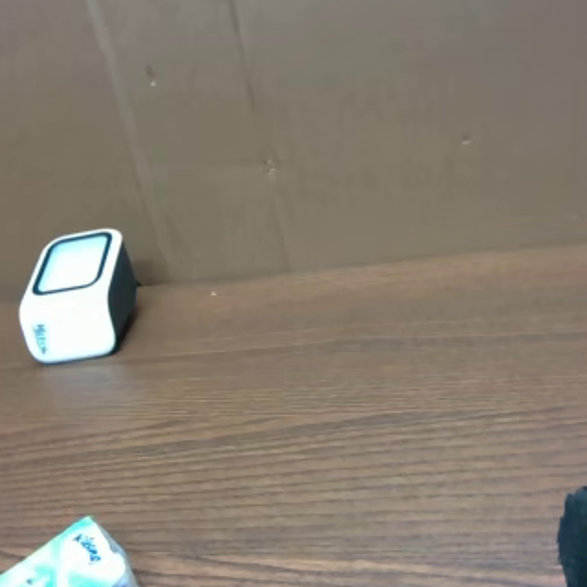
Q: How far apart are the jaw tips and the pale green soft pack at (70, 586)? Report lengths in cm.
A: About 24.7 centimetres.
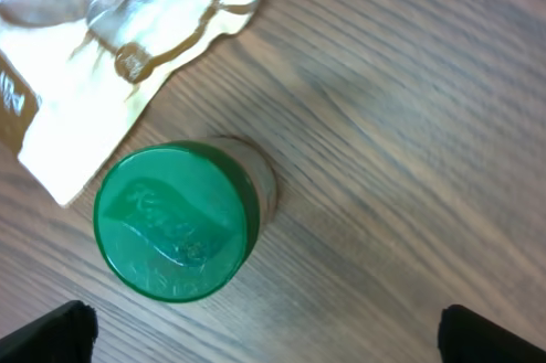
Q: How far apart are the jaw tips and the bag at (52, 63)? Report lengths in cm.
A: About 18.7 centimetres.
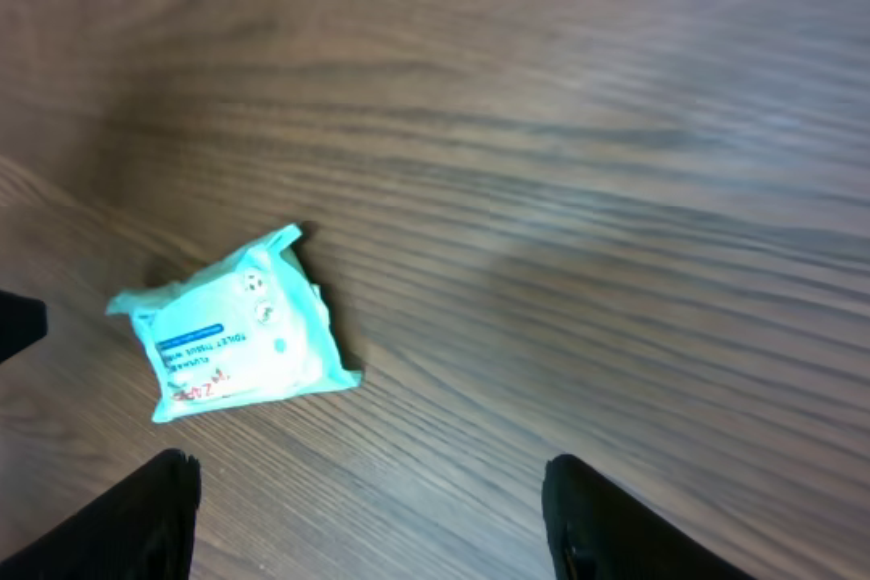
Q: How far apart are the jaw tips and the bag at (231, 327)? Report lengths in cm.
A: About 15.8 centimetres.
